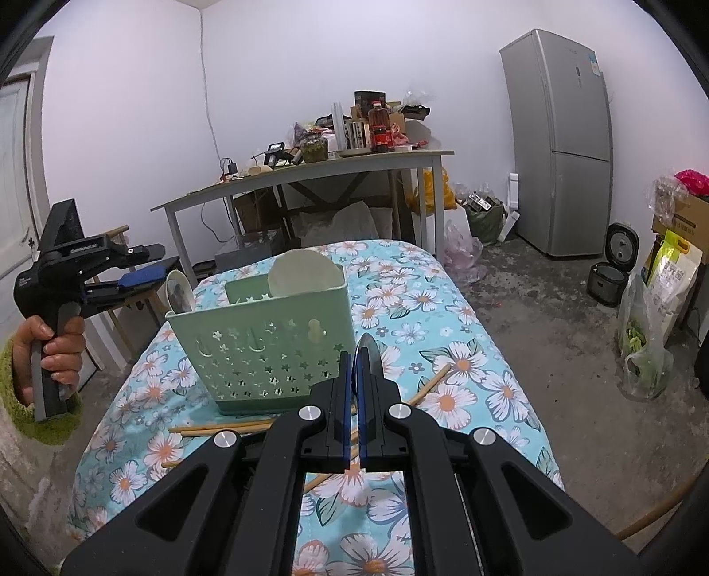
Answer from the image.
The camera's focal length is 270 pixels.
[INFO] the spot at (527, 228) depth (m): 1.75
[INFO] the spot at (177, 246) depth from viewpoint (m): 1.05
[INFO] distance from camera to the spot at (449, 100) (m): 1.63
[INFO] the spot at (466, 144) camera distance (m): 1.79
[INFO] the spot at (399, 286) / the spot at (527, 228) distance (m): 1.87
